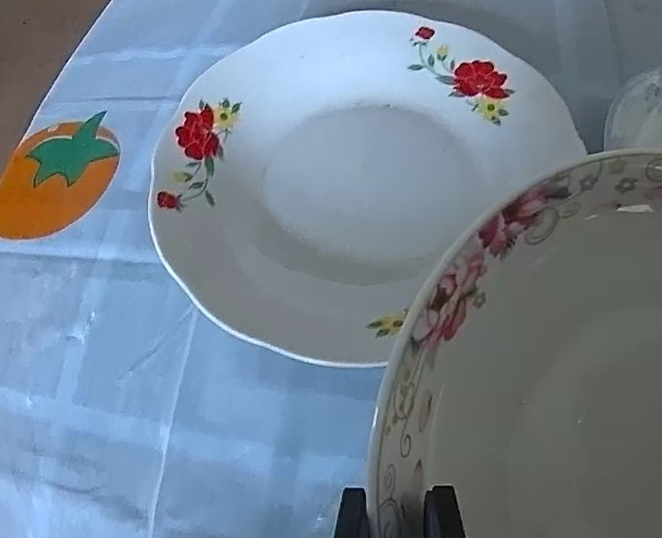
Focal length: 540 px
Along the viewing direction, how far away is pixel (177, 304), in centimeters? 21.9 cm.
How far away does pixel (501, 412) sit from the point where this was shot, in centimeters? 13.1 cm.
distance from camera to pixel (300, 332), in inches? 7.2 in.
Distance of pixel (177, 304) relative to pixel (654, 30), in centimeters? 32.5 cm.
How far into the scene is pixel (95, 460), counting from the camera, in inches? 7.6 in.
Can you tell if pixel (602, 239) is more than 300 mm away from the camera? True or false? False.
